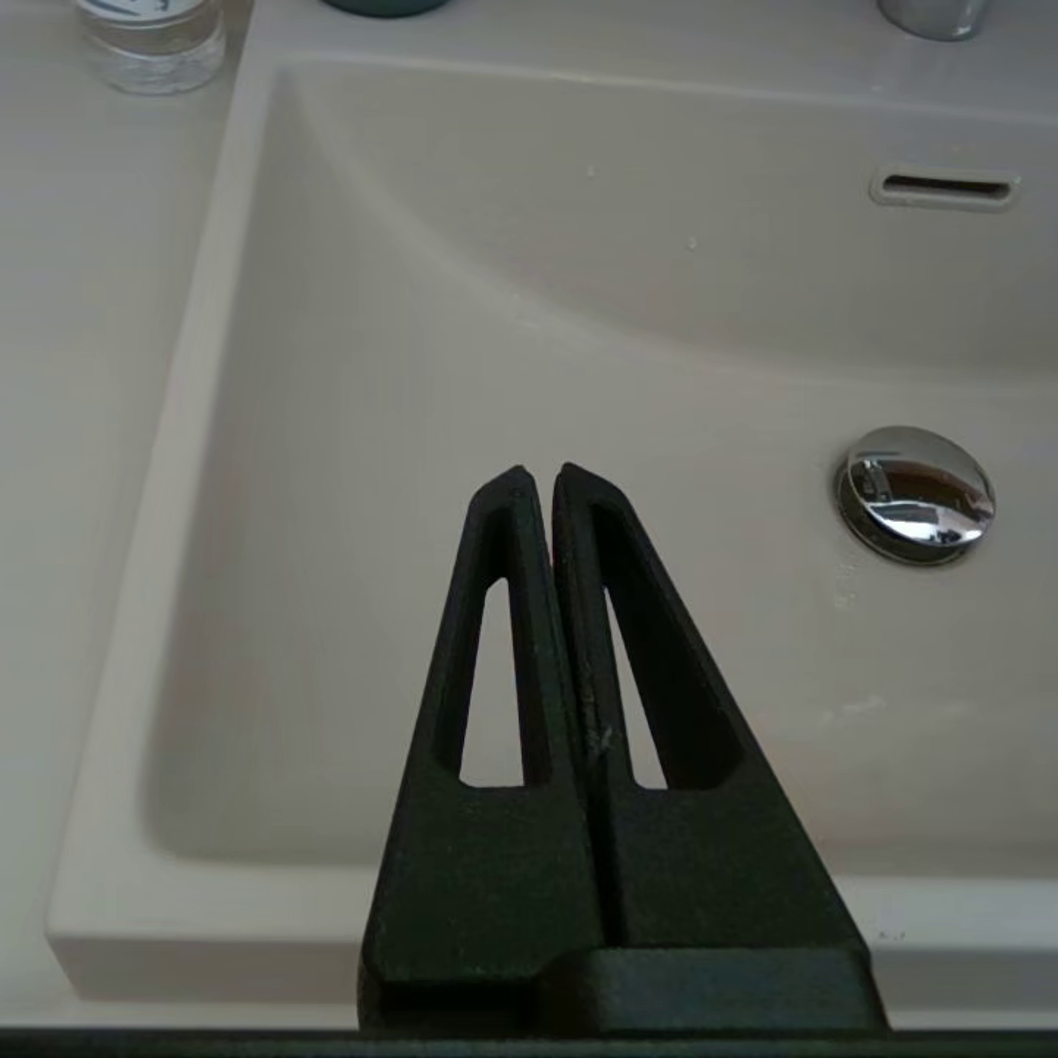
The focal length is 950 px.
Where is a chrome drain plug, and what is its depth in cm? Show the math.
Location: (916, 495)
Edge pixels: (846, 457), (982, 538)
Span in pixels = sqrt((982 - 846)^2 + (538 - 457)^2) = 158 px
True span: about 6.9 cm
Depth = focal length * true span / span in pixels = 950 * 6.9 / 158 = 41.5 cm
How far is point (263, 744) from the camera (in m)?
0.291
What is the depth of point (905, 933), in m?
0.202
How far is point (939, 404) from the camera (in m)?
0.476
